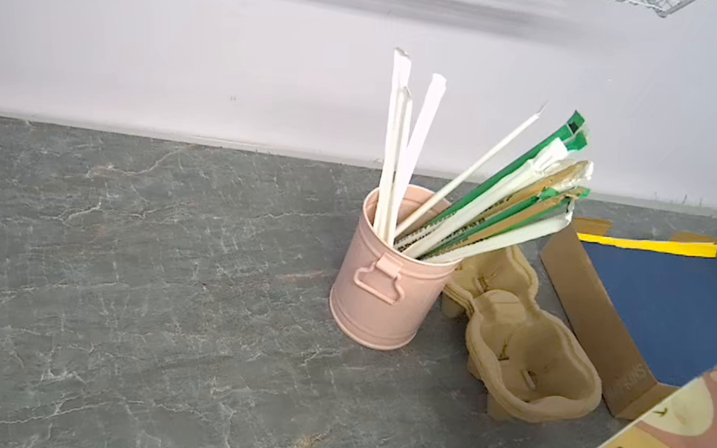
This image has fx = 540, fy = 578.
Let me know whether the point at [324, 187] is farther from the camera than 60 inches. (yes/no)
No
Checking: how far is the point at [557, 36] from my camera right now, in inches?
27.8 inches
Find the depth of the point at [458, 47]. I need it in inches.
27.1 inches
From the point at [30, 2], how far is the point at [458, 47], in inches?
18.9 inches
